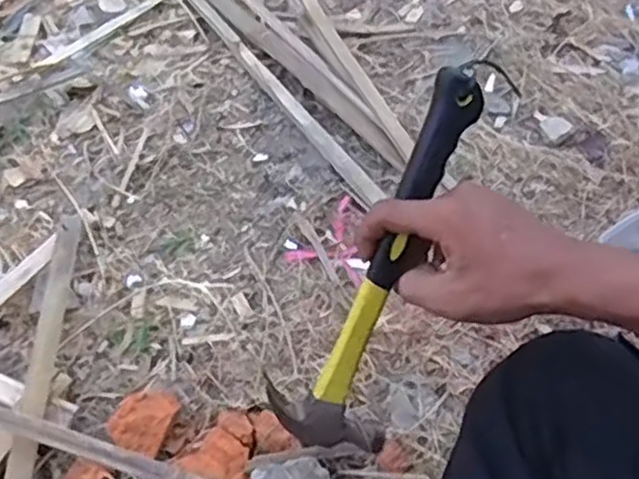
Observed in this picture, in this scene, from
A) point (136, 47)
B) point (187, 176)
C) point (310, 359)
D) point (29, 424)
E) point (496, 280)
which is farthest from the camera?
point (136, 47)

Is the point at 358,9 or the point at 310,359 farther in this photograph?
the point at 358,9

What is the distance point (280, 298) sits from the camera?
636 millimetres

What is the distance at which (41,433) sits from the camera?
52.7 cm

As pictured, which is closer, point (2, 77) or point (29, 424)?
point (29, 424)

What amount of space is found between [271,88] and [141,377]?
32.9cm

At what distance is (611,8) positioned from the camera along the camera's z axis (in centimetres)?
83.8

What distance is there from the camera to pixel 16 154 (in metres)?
0.745

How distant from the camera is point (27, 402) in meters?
0.557

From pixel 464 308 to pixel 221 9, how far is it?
21.48 inches

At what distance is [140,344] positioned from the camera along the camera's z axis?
61.8cm

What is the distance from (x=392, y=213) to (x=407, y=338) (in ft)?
0.648

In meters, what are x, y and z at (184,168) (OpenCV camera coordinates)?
(-0.136, -0.071, 0.734)

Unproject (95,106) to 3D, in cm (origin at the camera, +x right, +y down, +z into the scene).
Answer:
(-23.8, -14.2, 77.6)

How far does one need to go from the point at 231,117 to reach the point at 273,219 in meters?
0.147

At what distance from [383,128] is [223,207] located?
17.3 centimetres

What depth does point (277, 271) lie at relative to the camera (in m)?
0.651

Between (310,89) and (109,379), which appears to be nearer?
(109,379)

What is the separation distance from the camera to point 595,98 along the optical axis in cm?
75.2

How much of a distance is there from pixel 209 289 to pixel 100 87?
0.284m

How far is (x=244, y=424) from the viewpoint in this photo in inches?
22.48

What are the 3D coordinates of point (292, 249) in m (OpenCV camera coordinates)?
(-0.025, 0.009, 0.658)

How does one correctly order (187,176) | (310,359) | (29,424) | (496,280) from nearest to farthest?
1. (496,280)
2. (29,424)
3. (310,359)
4. (187,176)
